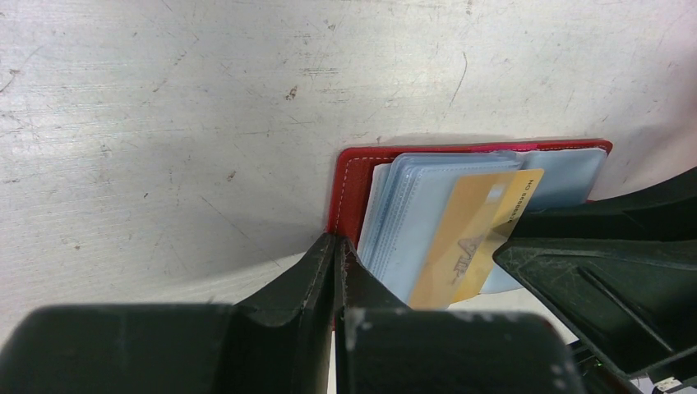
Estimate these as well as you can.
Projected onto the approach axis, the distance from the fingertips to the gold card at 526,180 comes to 3.0 cm.
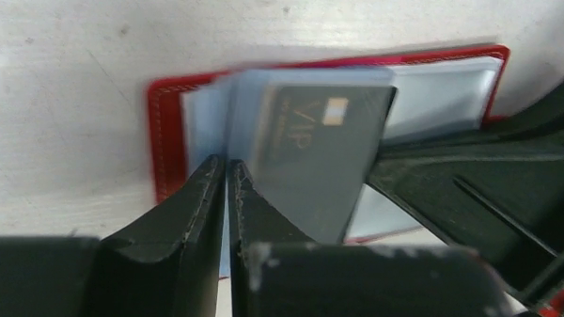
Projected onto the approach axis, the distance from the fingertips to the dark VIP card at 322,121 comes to 1.6 cm.
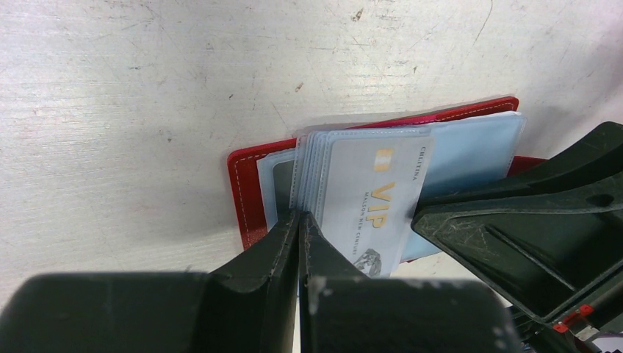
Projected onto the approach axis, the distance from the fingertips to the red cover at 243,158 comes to 0.8 cm.
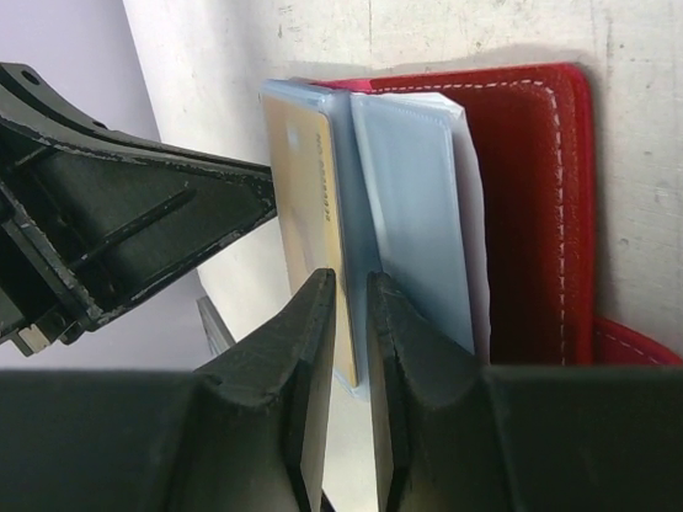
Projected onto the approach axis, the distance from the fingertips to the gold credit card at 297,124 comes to 3.8 cm.
